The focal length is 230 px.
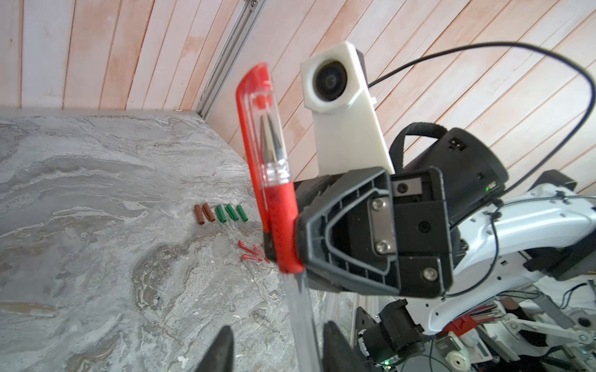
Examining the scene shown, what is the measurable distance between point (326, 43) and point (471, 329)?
965 millimetres

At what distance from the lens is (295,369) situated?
1.211 ft

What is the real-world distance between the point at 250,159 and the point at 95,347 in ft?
0.972

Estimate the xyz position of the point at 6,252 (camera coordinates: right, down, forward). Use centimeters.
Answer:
(-32.3, 6.9, 22.9)

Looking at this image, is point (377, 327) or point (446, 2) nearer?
point (377, 327)

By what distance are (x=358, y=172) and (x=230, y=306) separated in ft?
1.100

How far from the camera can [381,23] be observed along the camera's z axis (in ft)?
2.080

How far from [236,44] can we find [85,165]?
52.4 cm

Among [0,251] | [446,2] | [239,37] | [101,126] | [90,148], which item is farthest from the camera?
[239,37]

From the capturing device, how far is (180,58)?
23.61 inches

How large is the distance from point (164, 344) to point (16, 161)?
0.316 m

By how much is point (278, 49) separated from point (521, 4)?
0.552m

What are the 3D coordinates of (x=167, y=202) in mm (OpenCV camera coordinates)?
(-248, 30, 425)

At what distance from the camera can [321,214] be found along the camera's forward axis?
9.6cm

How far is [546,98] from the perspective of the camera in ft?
1.962

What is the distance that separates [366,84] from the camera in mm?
146

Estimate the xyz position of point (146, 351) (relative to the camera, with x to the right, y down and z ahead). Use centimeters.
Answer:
(-18.0, 18.4, 25.4)

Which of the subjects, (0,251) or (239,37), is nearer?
(0,251)

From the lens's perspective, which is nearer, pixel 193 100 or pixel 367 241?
pixel 367 241

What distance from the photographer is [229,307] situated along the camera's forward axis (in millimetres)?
365

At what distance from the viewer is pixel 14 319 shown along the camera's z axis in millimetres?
201

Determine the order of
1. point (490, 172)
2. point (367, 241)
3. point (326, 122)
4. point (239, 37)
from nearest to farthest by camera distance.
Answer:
point (367, 241)
point (326, 122)
point (490, 172)
point (239, 37)

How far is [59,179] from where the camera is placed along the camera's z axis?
319 mm
